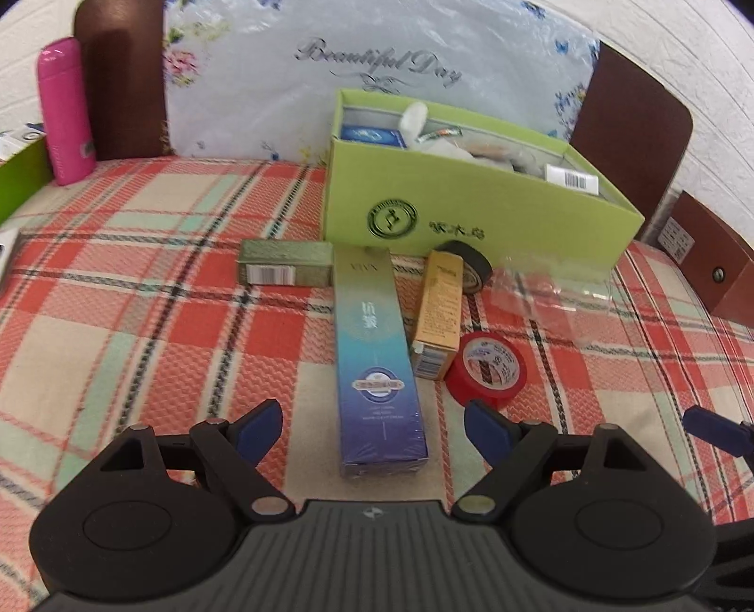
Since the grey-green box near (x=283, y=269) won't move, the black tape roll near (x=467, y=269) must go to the left in the image to meet it.
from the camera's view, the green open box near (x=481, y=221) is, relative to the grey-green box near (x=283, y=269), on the right.
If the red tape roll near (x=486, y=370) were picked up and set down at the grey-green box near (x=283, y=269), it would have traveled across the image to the left.
